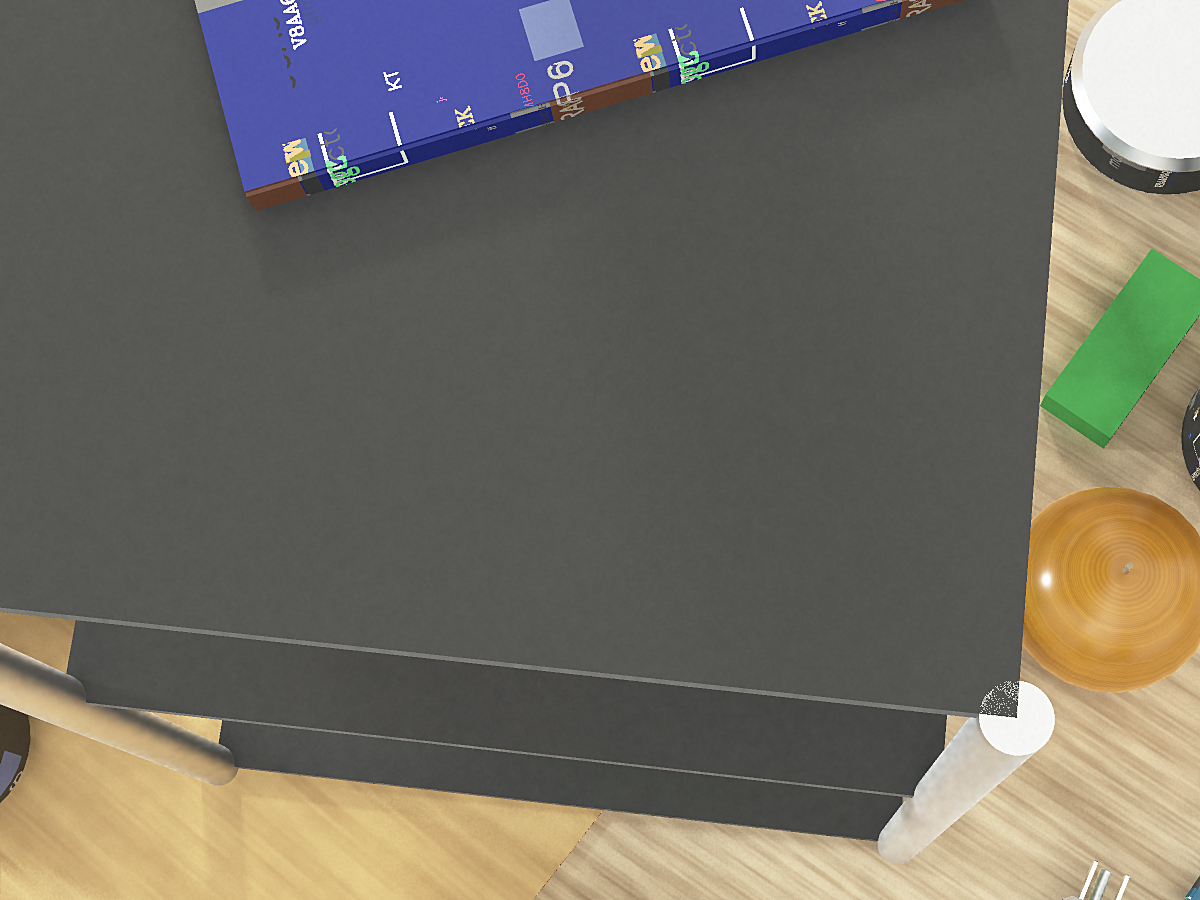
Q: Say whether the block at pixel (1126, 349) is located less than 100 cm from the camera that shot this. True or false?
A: true
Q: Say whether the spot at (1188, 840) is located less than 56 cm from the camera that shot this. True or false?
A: false
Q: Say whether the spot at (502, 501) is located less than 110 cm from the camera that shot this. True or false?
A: true
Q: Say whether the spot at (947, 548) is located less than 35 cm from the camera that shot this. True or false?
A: false
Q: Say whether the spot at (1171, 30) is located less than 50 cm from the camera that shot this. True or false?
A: false
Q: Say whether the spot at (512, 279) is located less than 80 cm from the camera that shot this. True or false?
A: true
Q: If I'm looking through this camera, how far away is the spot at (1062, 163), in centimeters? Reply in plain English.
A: Depth: 90.9 cm.
